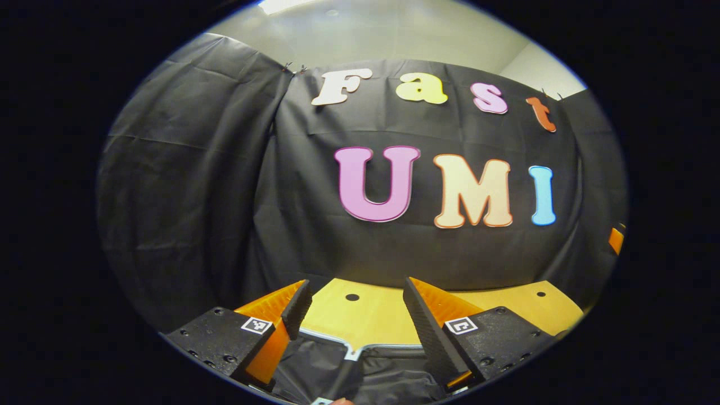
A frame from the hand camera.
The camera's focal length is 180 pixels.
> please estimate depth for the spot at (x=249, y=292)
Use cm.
Around 68.2 cm
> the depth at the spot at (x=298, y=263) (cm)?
Around 77.2 cm
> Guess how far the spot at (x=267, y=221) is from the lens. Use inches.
Around 29.7 in
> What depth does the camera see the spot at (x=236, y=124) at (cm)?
Around 55.0 cm
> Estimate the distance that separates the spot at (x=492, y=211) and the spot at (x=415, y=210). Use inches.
Around 11.5 in
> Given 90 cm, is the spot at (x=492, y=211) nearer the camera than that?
Yes
